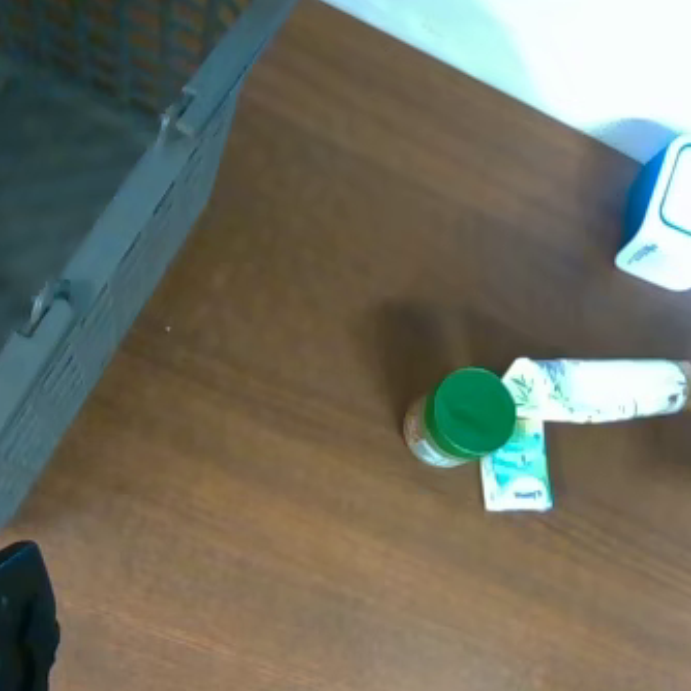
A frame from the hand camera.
Q1. right of the claw: the jar at (460, 418)? Answer yes or no.
A1. Yes

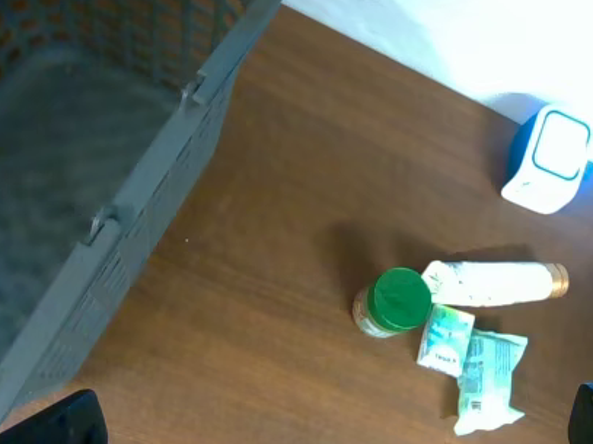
Q2. right of the claw: the jar at (392, 303)? Answer yes or no.
A2. Yes

